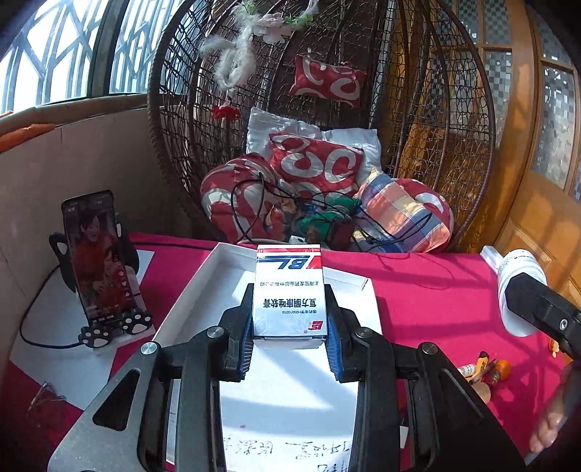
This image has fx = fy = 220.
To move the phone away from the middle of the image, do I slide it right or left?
left
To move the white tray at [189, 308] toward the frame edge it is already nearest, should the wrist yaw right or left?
right
